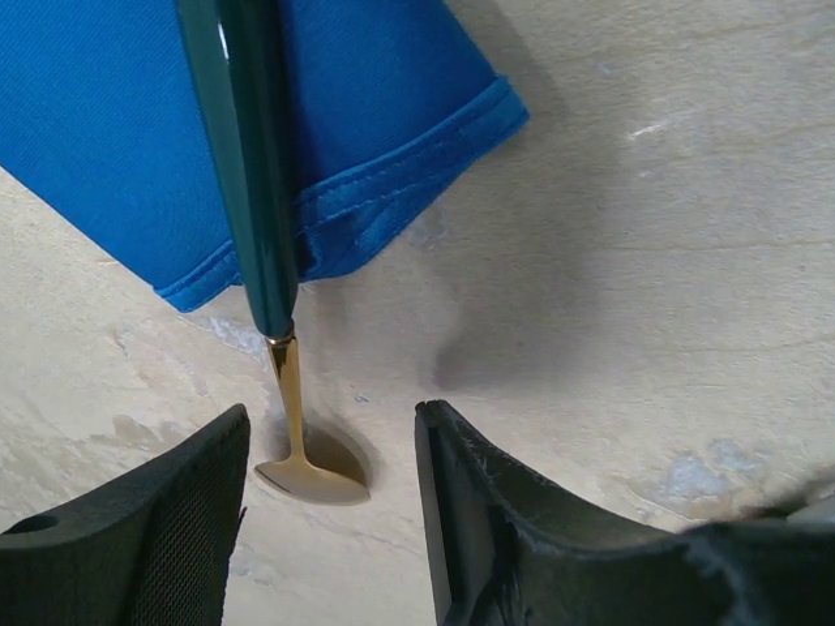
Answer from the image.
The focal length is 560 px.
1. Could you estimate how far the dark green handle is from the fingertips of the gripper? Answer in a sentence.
The Euclidean distance from the gripper fingertips to the dark green handle is 0.086m.
